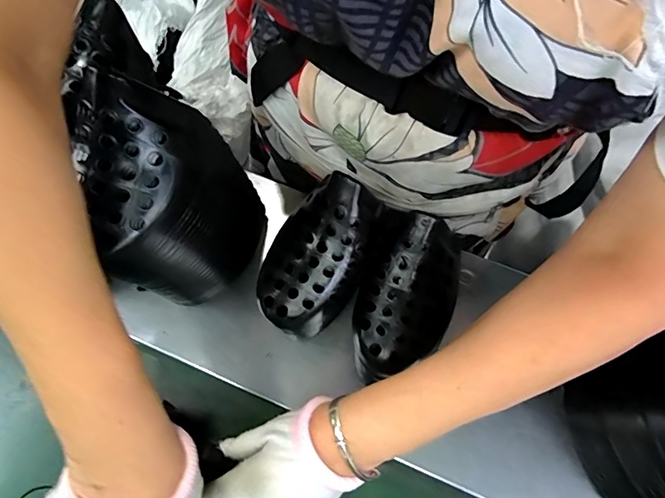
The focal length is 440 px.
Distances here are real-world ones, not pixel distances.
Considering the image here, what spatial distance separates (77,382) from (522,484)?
1.301 ft

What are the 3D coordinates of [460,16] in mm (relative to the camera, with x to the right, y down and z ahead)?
(55, -100, 193)

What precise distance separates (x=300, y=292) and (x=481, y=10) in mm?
213

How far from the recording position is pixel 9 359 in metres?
0.466

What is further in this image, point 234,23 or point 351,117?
point 234,23

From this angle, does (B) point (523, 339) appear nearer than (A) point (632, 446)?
Yes

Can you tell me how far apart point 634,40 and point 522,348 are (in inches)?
6.33

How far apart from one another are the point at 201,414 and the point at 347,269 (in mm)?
249

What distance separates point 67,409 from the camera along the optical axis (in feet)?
0.689

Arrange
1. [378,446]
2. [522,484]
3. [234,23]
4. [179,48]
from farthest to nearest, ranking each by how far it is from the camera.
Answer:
[179,48]
[234,23]
[522,484]
[378,446]

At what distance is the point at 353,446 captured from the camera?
0.295 metres

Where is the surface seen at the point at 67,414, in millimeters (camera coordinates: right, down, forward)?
(-131, 82, 211)

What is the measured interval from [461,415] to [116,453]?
202 mm

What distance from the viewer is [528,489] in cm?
41.1

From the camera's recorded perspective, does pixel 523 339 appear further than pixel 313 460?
No

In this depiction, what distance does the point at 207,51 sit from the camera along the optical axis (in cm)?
84.8

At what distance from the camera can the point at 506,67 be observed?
0.648 ft

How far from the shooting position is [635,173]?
0.250 meters

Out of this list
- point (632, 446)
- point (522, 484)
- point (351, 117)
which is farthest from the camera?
point (522, 484)

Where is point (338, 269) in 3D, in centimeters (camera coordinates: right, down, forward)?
(0.4, 1.6, 33.4)

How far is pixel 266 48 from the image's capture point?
1.229 feet

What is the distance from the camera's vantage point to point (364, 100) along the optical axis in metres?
0.321

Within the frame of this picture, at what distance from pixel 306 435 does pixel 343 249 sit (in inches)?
5.37
